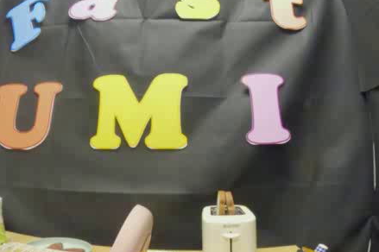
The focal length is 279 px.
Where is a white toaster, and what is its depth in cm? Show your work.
Pixel: (229, 240)
Opposite edges: (202, 240), (256, 240)
Size in the image = 256 - 202 = 54 px
Physical size ≈ 12.1 cm
Depth = focal length × physical size / size in the image = 279 × 12.1 / 54 = 62.5 cm
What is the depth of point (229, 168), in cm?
97.9
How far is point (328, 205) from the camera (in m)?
1.00
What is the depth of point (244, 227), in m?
0.59
